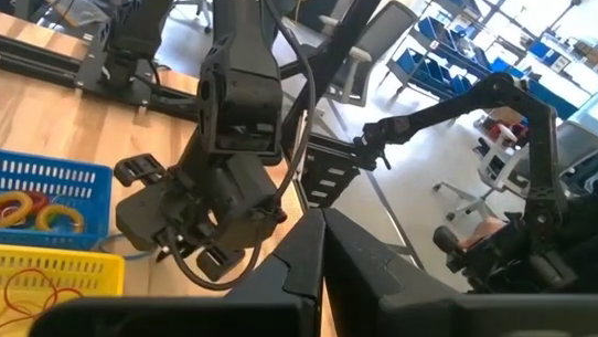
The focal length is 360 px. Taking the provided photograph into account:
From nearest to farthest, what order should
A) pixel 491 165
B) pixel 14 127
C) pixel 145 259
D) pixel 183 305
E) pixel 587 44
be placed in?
pixel 183 305, pixel 145 259, pixel 14 127, pixel 491 165, pixel 587 44

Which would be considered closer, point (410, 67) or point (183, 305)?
point (183, 305)

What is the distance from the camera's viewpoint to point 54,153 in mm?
499

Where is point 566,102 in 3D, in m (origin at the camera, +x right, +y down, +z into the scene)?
(3.678, -0.911, 4.908)

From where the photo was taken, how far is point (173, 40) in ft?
9.336

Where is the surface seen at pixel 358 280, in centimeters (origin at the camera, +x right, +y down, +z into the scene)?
(1.1, 2.2, 7.0)

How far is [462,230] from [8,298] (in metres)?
3.234

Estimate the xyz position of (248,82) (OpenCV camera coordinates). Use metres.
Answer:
(-0.045, -0.077, 0.319)

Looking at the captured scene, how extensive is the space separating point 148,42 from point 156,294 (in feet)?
1.320

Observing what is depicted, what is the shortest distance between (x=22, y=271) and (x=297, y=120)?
0.557m

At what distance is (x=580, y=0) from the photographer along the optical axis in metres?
4.735

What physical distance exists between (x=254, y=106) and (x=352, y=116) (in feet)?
10.550

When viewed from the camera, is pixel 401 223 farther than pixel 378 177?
No

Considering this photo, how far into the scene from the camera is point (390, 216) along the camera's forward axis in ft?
8.714

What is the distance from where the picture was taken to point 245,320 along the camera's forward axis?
3.5cm

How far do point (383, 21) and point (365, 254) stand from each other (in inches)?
108.86

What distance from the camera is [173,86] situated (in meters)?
0.784

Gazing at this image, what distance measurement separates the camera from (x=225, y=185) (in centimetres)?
31.4

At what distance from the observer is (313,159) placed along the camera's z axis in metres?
0.882

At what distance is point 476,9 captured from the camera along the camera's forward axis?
15.478 ft

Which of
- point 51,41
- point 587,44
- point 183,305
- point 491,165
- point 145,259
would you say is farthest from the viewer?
point 587,44

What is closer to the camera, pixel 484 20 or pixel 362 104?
pixel 362 104

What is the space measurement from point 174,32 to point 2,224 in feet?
9.660
